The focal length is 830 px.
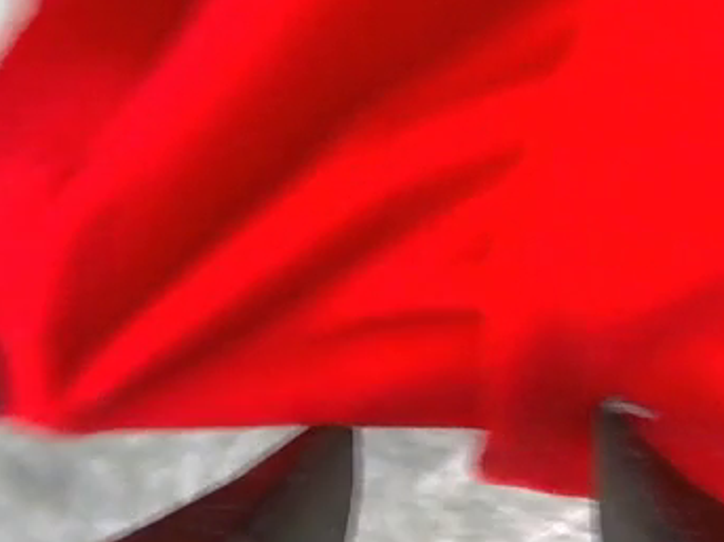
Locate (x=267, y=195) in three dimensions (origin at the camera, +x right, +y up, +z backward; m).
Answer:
(-0.014, 0.011, -0.133)

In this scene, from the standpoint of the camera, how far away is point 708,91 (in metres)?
0.14

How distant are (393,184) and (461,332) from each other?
0.03 meters

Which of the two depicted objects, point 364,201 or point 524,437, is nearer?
point 364,201

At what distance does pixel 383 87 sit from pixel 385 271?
31mm

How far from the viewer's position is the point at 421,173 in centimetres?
14.3

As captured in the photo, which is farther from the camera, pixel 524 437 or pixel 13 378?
pixel 524 437

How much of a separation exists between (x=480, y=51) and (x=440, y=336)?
0.05 m

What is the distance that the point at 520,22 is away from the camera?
0.14 metres

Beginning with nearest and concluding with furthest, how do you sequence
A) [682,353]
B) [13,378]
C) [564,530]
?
[13,378]
[682,353]
[564,530]

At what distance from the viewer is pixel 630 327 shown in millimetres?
149

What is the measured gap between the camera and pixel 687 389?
15.3cm

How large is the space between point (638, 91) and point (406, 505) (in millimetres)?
140

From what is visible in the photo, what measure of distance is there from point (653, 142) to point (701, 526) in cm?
8.0

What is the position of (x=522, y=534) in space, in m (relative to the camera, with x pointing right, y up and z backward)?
(0.043, -0.071, -0.215)

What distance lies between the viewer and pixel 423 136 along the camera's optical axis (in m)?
0.14

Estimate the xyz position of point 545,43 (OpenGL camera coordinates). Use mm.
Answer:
(32, 39, -143)

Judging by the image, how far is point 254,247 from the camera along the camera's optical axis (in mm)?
133

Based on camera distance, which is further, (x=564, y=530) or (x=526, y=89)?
(x=564, y=530)

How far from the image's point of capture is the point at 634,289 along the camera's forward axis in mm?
147

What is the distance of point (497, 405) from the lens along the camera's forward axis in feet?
0.52

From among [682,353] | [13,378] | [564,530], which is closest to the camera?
[13,378]

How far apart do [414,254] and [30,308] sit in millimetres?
60
